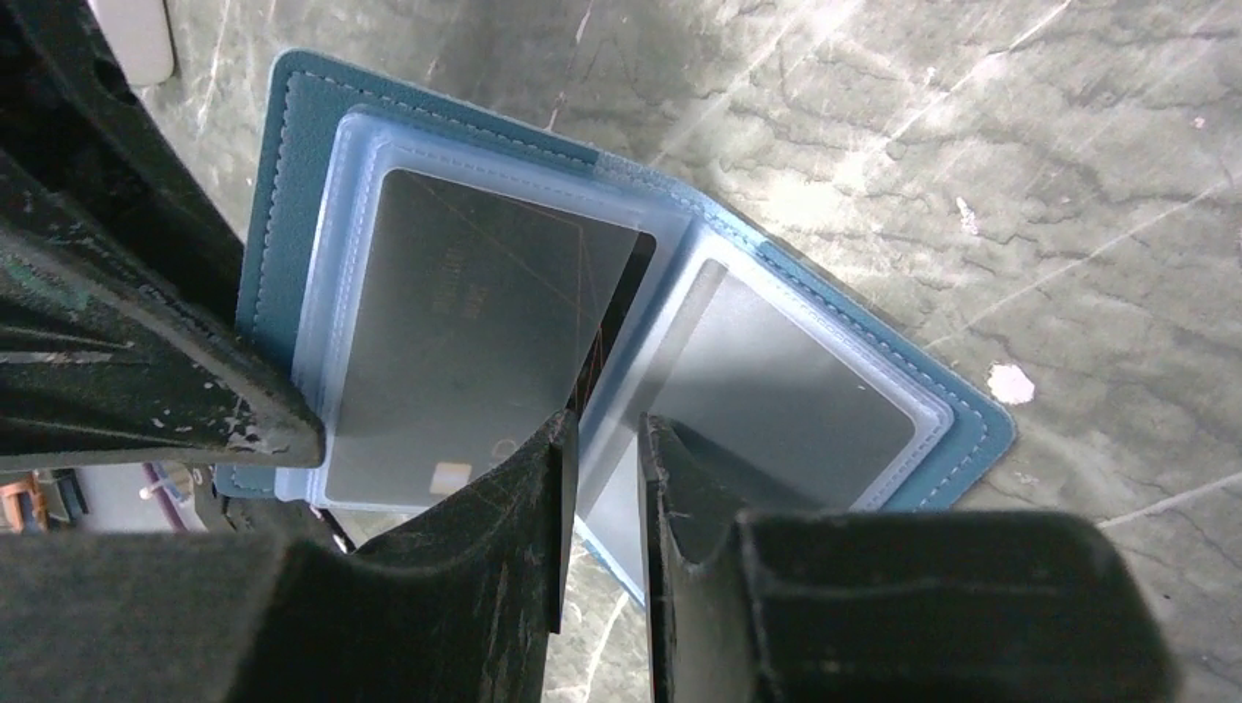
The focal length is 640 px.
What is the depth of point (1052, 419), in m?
0.107
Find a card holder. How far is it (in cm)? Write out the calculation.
Position in the image: (450, 226)
Edge pixels: (243, 268), (1010, 442)
Apparent size = √((1010 − 243)² + (442 − 268)²) = 786 px
Actual size ≈ 14.2 cm
Depth = focal length × actual size / apparent size = 640 × 14.2 / 786 = 11.6 cm
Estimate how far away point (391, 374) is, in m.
0.133
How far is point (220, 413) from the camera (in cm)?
12.3
